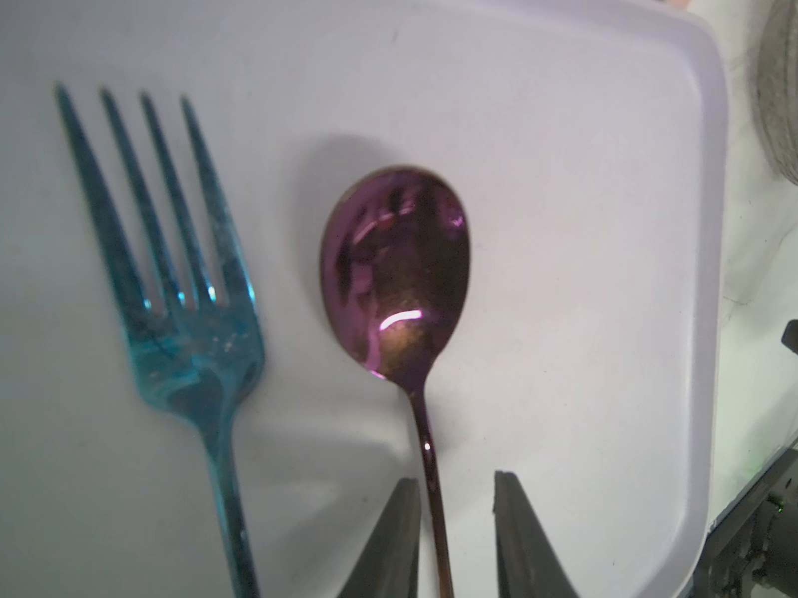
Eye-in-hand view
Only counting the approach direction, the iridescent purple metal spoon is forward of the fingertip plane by 1 centimeter.
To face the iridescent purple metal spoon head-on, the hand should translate 1 centimeter to the left and 6 centimeters up.
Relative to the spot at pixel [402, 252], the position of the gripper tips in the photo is lower.
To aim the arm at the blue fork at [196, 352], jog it 5 centimeters to the left and 5 centimeters up.
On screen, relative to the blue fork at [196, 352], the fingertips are lower.
